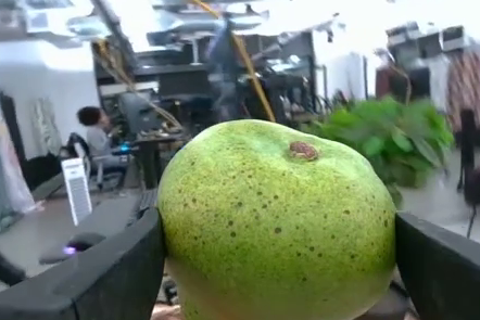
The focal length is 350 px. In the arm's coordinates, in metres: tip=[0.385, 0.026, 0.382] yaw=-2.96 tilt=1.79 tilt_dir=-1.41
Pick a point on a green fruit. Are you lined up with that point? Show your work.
Green fruit: pixel (278, 209)
Going straight down, the gripper lands at: (284, 225)
Offset right in the picture ≈ -0.002 m
Offset up in the picture ≈ -0.019 m, after correcting for the viewing angle (in raw pixels, the point is above the landing spot)
Picture right, in the arm's axes = (cos(yaw), sin(yaw)) = (cos(-2.96), sin(-2.96)) = (-0.984, -0.181)
Picture up, in the arm's axes = (-sin(yaw), cos(yaw)) = (0.181, -0.984)
Move = offset right × picture right + offset up × picture up = -0.002 × (-0.984, -0.181) + (-0.019) × (0.181, -0.984) = (-0.001, 0.019) m
Goal = tip + move = (0.385, 0.026) + (-0.001, 0.019) = (0.384, 0.045) m
Distance to move = √((-0.001)² + 0.019²) = 0.019 m
Lined up (within 0.02 m)? 0.019 < 0.02, so yes
